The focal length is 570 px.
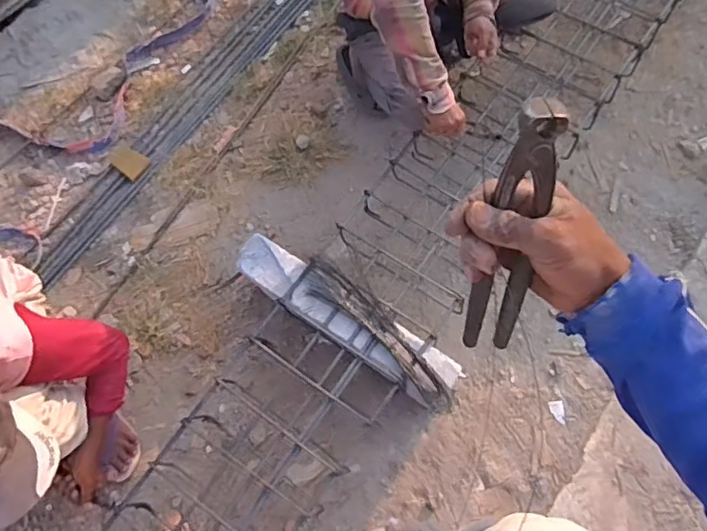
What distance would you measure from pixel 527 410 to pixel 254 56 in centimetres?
132.3

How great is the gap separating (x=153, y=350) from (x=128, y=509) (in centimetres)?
38.3

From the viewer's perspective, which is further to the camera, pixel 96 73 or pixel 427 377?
pixel 96 73

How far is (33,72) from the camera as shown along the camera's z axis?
72.46 inches

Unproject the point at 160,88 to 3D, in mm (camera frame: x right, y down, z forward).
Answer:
(-593, -543, 1765)

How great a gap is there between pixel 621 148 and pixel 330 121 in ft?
2.815

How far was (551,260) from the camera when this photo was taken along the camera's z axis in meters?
0.354

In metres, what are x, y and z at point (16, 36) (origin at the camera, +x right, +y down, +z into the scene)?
(-1.078, -0.732, 1.857)

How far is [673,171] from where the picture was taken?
1.576 m

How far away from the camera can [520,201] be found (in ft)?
1.215

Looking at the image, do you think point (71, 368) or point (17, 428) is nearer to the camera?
point (17, 428)

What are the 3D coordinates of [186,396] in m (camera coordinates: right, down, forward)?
(-0.421, 0.332, 1.450)

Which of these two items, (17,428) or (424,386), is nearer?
(17,428)

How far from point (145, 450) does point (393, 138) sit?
1068 millimetres

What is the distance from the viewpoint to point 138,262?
5.199 feet

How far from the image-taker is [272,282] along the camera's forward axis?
1341mm

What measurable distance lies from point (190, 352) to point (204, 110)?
0.747m

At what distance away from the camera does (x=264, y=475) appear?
4.306ft

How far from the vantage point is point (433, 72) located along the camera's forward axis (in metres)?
1.205

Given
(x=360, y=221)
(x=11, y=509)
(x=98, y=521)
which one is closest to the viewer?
(x=11, y=509)

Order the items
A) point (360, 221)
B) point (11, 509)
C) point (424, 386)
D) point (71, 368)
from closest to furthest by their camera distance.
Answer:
point (11, 509) → point (71, 368) → point (424, 386) → point (360, 221)

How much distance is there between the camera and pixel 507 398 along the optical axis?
1.382 metres

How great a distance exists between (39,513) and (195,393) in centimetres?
42.4
